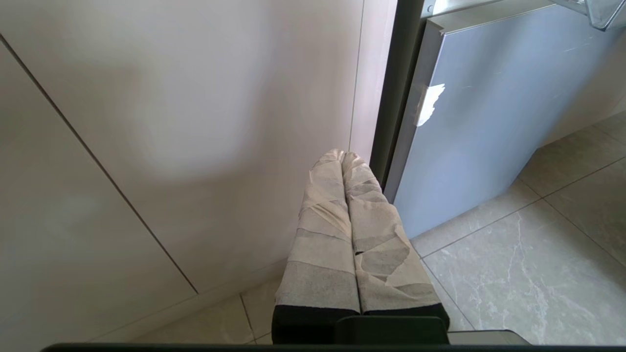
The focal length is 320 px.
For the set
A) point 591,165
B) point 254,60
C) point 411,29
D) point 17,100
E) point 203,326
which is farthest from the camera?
point 591,165

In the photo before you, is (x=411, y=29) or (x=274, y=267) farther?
(x=274, y=267)

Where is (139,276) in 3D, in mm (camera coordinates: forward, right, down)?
(635, -350, 194)

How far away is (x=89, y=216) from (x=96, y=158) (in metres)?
0.112

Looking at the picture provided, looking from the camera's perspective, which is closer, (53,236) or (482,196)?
(53,236)

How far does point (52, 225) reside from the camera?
44.6cm

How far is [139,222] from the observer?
20.91 inches

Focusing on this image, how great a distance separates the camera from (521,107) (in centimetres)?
77.1

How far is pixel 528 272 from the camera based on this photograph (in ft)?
3.418

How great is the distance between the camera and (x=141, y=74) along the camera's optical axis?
1.221 feet

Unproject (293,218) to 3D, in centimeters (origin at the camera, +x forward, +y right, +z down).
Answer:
(79.7, -5.0, 9.4)

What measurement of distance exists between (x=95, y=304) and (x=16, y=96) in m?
0.466

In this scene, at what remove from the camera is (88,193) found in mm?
441

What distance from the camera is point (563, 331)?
0.933m

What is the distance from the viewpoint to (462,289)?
3.313 feet

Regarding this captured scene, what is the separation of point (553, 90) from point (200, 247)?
925 millimetres

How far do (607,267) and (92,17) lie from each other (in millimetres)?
1484

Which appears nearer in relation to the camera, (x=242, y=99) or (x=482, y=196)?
(x=242, y=99)

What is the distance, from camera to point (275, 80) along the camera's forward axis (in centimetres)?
48.1

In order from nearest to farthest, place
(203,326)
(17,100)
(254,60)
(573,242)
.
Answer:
(17,100)
(254,60)
(203,326)
(573,242)

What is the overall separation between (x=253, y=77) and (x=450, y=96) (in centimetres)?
37.5

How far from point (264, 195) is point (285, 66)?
285 mm

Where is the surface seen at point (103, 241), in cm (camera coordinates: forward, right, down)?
(51.7, -34.4, 10.0)
